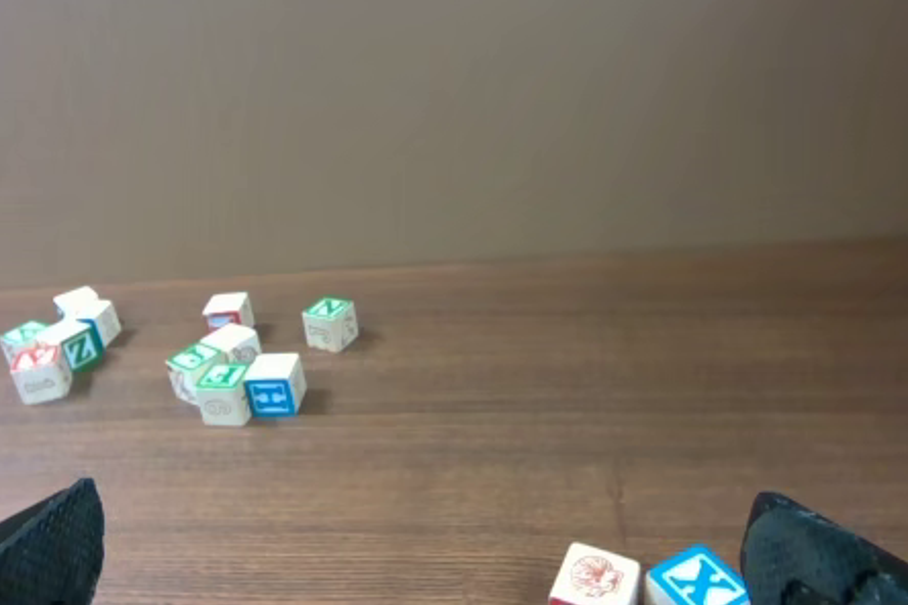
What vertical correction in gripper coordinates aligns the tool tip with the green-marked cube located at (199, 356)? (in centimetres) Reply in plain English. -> The gripper's vertical error to the green-marked cube located at (199, 356), expressed in its own frame, is 16.6 cm down.
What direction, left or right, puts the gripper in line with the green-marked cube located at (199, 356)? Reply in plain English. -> My answer: left.
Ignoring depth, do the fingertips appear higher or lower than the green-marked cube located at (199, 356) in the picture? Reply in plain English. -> The fingertips are lower in the picture.
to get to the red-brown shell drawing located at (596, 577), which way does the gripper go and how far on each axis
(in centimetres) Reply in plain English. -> The red-brown shell drawing located at (596, 577) is 6.9 cm to the right, 15.0 cm down and 12.2 cm forward.
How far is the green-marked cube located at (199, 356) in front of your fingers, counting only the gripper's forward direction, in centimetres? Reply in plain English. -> It's 32.0 cm.
